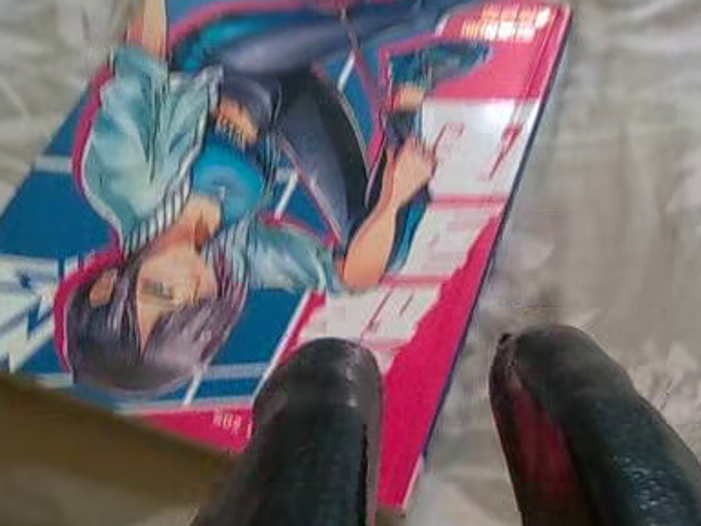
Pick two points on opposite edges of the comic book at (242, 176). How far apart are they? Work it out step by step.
Physical size ≈ 14.8 cm
Edges: (69, 116), (489, 262)
Size in the image = sqrt((489 - 69)^2 + (262 - 116)^2) = 445 px
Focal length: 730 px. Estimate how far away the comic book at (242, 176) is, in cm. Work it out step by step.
Distance from the camera = focal length * physical size / size in the image = 730 * 14.8 / 445 = 24.3 cm
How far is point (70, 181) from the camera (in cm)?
23.4
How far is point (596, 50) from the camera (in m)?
0.292
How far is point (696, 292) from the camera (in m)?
0.251
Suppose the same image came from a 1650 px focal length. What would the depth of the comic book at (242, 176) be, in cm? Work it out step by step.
Distance from the camera = focal length * physical size / size in the image = 1650 * 14.8 / 445 = 54.9 cm
